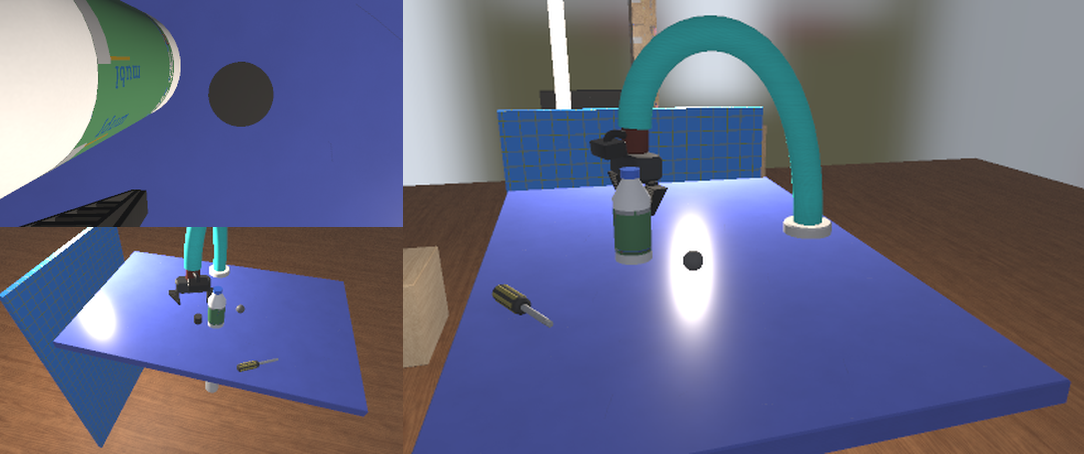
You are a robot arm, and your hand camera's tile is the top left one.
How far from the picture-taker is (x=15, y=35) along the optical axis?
0.05 m

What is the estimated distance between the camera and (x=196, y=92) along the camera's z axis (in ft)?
0.52

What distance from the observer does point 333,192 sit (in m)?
0.16

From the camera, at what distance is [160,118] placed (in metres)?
0.16

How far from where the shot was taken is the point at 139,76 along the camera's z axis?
9.8cm

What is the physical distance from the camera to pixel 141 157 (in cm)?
16.9

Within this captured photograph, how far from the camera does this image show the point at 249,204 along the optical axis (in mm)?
165
